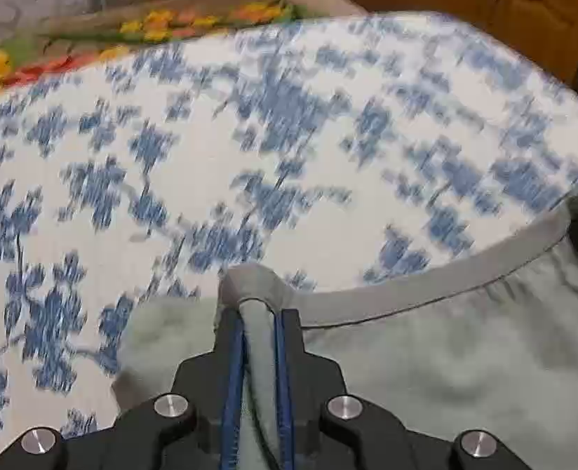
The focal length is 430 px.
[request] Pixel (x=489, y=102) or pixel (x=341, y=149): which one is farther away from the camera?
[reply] pixel (x=489, y=102)
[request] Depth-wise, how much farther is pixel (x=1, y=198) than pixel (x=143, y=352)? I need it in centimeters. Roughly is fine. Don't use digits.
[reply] seven centimetres
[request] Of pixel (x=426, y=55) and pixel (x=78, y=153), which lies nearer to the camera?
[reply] pixel (x=78, y=153)
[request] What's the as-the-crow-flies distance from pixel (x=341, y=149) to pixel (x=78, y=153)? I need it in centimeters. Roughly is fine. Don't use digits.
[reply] sixteen centimetres
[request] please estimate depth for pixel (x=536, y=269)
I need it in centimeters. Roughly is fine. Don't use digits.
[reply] seventeen centimetres
